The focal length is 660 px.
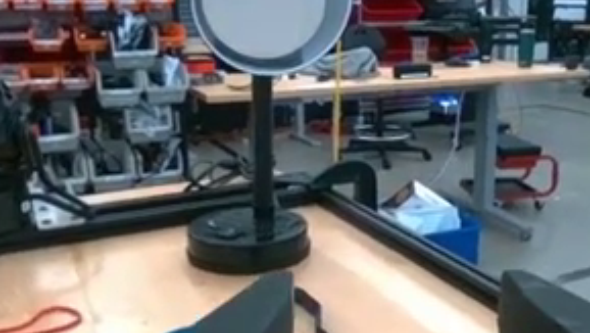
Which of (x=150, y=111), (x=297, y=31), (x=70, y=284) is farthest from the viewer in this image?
(x=150, y=111)

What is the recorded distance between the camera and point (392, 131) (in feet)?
11.978

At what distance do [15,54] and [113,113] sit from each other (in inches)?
14.19

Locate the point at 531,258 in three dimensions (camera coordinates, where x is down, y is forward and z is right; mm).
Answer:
(367, 2597, 946)

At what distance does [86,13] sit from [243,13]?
5.993 ft

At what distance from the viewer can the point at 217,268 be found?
0.638m

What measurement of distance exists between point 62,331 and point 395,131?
3219 mm

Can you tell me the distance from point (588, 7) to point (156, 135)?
419.5cm

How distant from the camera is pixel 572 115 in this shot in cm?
513.8

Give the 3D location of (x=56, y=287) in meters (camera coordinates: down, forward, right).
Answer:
(0.111, 0.619, -0.219)

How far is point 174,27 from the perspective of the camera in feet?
7.466

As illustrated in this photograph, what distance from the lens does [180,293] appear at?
0.598m

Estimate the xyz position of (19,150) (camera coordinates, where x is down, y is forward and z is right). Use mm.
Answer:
(-16, 702, -284)

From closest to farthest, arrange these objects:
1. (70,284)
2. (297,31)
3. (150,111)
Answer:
(297,31) → (70,284) → (150,111)

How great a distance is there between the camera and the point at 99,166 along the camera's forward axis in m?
2.375

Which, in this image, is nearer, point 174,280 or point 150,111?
point 174,280

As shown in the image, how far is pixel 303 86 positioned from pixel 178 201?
5.583 feet

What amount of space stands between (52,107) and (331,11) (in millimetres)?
1950

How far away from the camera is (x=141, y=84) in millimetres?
2262

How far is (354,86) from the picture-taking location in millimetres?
2499

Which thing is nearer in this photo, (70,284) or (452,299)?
(452,299)

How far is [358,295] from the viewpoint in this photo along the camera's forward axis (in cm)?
57.6

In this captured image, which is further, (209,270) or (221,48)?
(209,270)
